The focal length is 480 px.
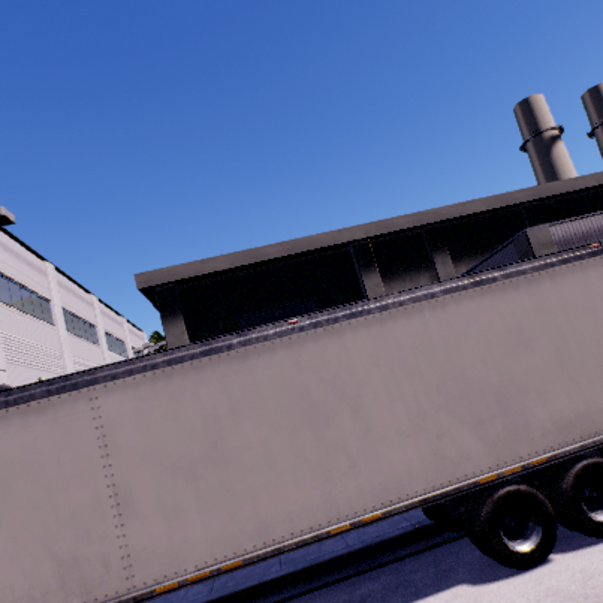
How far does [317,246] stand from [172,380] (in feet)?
60.4

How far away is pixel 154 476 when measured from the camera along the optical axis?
5912mm

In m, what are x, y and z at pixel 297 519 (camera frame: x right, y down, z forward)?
(-0.05, 2.78, 5.91)

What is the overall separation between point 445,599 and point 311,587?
2.42 m

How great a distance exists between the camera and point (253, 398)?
6.23 m

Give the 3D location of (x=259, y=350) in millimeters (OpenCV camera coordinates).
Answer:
(-542, 688, 6390)

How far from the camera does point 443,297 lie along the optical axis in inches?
267

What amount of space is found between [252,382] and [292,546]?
6.89 feet

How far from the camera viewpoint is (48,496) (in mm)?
5773

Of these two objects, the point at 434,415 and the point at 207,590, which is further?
the point at 207,590

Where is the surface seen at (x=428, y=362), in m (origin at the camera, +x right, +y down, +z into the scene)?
(1.78, 0.88, 6.53)

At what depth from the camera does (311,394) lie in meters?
6.30

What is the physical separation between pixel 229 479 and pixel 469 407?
3.33 metres

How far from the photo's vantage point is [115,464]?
5.92m

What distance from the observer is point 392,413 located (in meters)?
6.32

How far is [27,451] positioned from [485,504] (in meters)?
5.84

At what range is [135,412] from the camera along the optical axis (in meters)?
6.08

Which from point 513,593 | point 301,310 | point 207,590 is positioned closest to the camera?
point 513,593

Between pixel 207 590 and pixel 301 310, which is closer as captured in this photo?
pixel 207 590

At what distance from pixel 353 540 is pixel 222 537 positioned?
12.2ft

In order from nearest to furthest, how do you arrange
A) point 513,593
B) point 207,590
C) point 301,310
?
point 513,593
point 207,590
point 301,310

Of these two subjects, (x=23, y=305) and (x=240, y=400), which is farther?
(x=23, y=305)

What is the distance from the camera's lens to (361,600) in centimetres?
663
